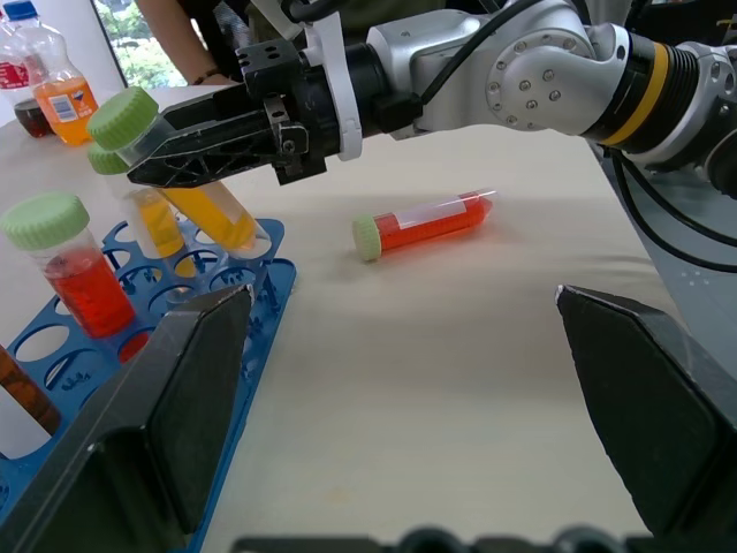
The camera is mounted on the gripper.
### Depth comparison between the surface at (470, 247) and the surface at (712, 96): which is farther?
surface at (470, 247)

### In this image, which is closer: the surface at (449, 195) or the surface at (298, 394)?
surface at (298, 394)

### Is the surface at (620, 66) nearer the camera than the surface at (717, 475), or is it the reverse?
surface at (717, 475)

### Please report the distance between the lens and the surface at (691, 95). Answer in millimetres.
237

